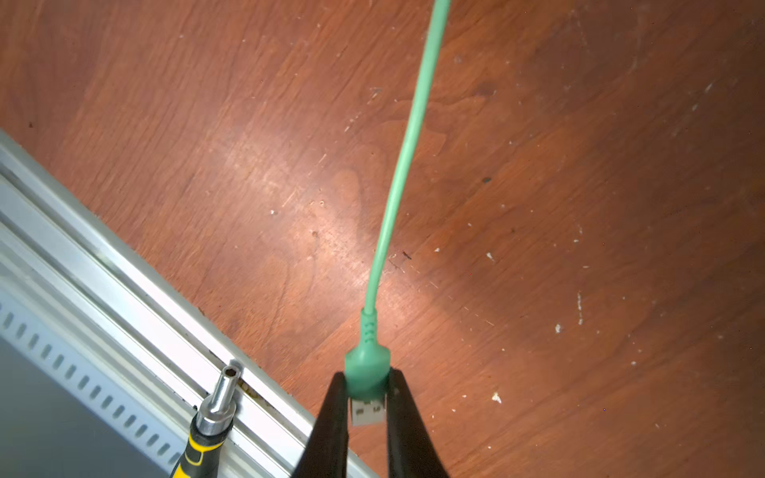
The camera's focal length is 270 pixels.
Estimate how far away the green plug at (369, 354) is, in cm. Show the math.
True size ≈ 1.5 cm
Edge pixels: (346, 354), (390, 355)
Size in pixels = √((390 − 346)² + (355 − 354)²) = 44 px
Depth = focal length × true size ÷ size in pixels = 270 × 1.5 ÷ 44 = 9.2 cm
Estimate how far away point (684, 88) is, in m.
0.118
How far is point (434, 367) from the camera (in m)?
0.169
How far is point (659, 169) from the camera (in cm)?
12.7
